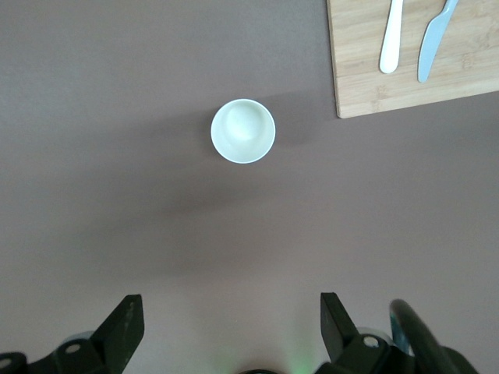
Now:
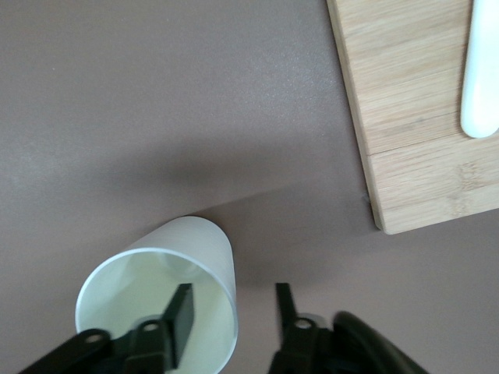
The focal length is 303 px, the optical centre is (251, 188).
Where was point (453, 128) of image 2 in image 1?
[376, 68]
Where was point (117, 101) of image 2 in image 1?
[217, 38]
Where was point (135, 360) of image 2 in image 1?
on the gripper
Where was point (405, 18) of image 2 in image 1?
[360, 11]
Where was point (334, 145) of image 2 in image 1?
[321, 71]
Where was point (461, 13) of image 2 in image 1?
[385, 12]
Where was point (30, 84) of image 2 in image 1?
[174, 24]
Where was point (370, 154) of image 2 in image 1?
[337, 76]
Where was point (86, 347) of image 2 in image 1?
on the gripper
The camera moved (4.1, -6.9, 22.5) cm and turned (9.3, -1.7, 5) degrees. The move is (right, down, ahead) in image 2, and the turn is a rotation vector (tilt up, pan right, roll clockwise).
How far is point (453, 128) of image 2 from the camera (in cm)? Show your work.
Match in image 1: (376, 68)
Lens distortion: small
Corrected for the turn = (376, 68) rotated by (-9.3, 1.7, -5) degrees = (371, 111)
Shift in x = 371 − 453 = -82 px
Pixels from centre = 371 − 251 = 120 px
Depth = (focal length × move right − pixels from centre × move ahead) ÷ shift = (303 × 4.1 − 120 × 22.5) ÷ (-82) = (1242.3 − 2700) ÷ (-82) = -1457.7 ÷ (-82) = 17.8 cm
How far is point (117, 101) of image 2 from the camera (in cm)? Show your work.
Match in image 1: (217, 38)
Lens distortion: small
Corrected for the turn = (217, 38) rotated by (-9.3, 1.7, -5) degrees = (218, 98)
Shift in x = 218 − 117 = 101 px
Pixels from centre = 218 − 251 = -33 px
Depth = (focal length × move right − pixels from centre × move ahead) ÷ shift = (303 × 4.1 − (-33) × 22.5) ÷ 101 = (1242.3 − (-742.5)) ÷ 101 = 1984.8 ÷ 101 = 19.7 cm
